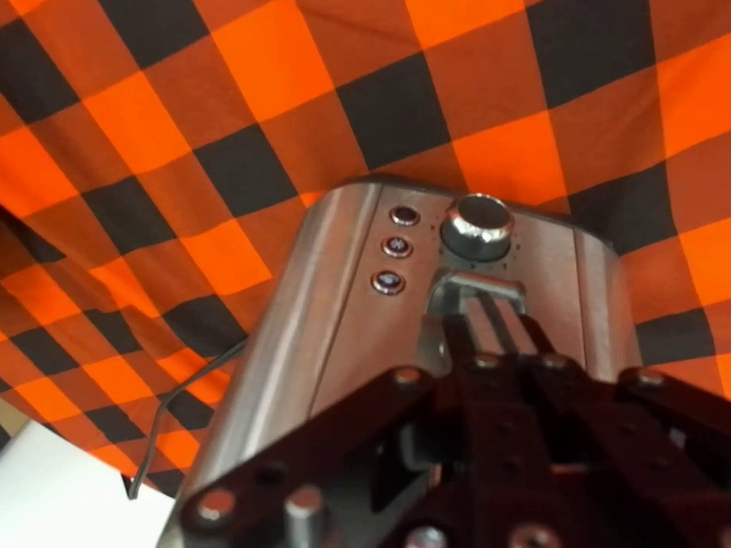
Does the camera see the spot at (x=256, y=307) from a shorter distance than the metal lever at (x=483, y=284)?

No

If you measured straight from the spot at (x=142, y=96) to the spot at (x=563, y=174) with a ruler, what would you get? Roughly is fine. Tell me briefly.

Somewhere around 8 inches.

Say the depth of the round knob at (x=478, y=226). Roughly is fine. Tell me briefly.

Around 8 inches.

